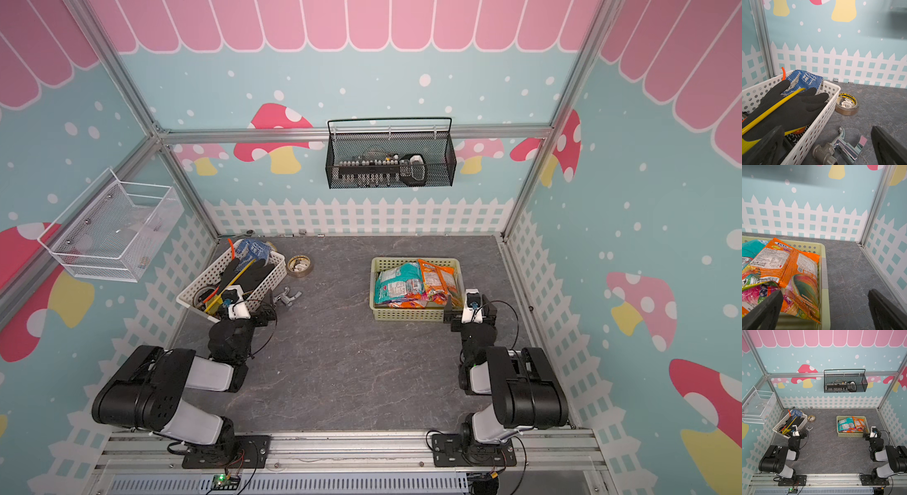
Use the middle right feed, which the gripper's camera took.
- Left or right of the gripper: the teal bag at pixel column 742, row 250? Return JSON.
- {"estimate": "left"}
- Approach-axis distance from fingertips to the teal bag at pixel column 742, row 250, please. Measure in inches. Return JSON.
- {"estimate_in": 3.8}
